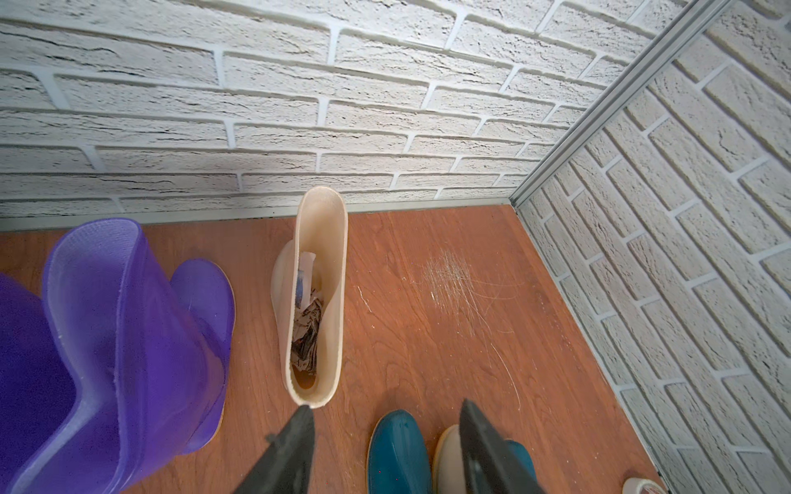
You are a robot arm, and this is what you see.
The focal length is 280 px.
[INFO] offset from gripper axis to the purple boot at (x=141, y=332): 158 mm left, 32 mm down
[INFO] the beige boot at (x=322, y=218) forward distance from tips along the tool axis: 191 mm
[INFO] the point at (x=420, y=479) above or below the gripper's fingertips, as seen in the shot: below
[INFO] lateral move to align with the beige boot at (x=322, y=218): 64 mm left
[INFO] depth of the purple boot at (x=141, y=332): 176 mm
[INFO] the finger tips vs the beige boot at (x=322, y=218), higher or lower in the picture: lower
